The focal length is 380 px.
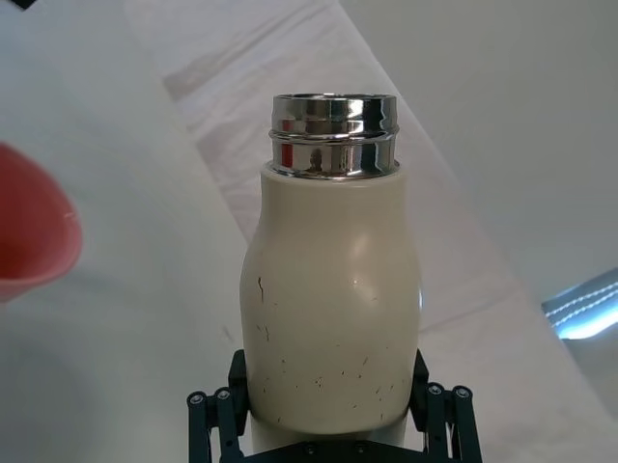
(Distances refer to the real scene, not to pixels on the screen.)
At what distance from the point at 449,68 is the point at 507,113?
12.5 cm

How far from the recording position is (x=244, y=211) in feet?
2.079

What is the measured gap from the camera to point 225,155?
2.124 feet

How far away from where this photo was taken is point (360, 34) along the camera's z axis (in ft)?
2.100

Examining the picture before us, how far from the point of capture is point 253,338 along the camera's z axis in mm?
137

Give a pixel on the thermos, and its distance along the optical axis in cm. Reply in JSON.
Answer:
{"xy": [334, 299], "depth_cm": 11.7}

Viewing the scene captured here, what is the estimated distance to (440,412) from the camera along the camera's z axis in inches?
5.67

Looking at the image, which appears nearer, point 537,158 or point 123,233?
point 123,233

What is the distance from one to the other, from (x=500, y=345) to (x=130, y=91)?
60.5cm

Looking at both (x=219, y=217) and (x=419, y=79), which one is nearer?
(x=219, y=217)

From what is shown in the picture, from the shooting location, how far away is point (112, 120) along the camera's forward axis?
41.3 cm

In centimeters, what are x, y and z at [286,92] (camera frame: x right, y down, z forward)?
(-4.3, -23.9, 62.4)

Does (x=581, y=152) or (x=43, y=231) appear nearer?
(x=43, y=231)

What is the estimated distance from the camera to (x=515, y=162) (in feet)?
2.183

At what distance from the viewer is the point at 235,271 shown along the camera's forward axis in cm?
48.1

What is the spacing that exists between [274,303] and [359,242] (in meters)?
0.034

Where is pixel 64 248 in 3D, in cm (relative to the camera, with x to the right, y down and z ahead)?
(-10.4, 0.5, 15.8)

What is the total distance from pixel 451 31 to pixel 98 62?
0.541m
